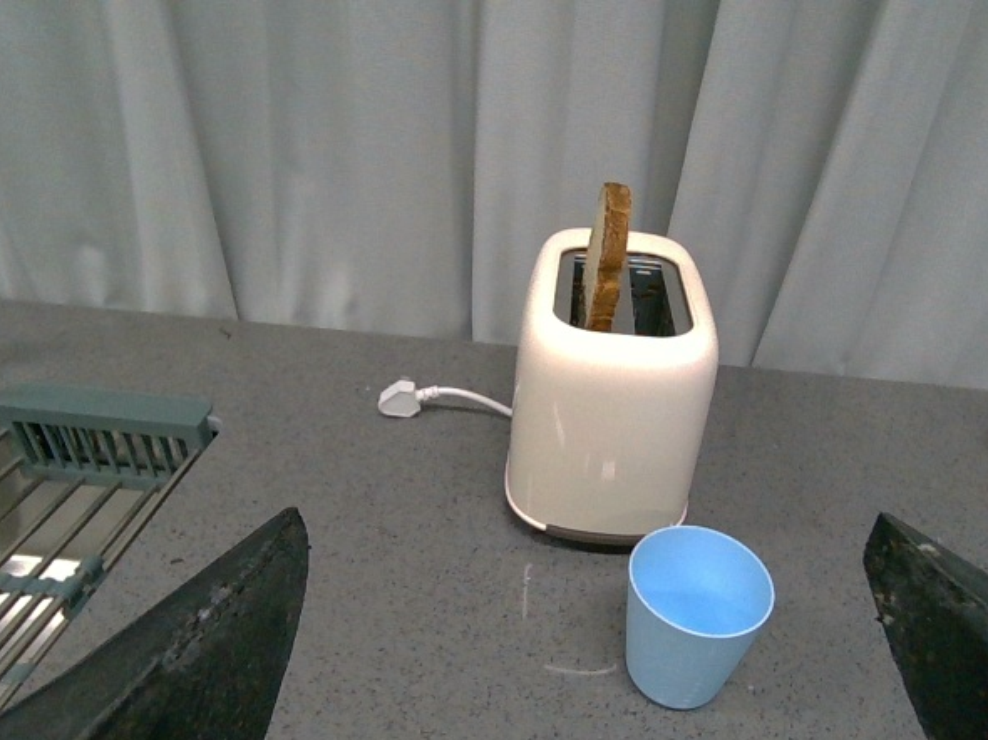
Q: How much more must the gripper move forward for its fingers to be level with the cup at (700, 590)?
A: 22.2 cm
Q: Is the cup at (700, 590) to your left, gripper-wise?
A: no
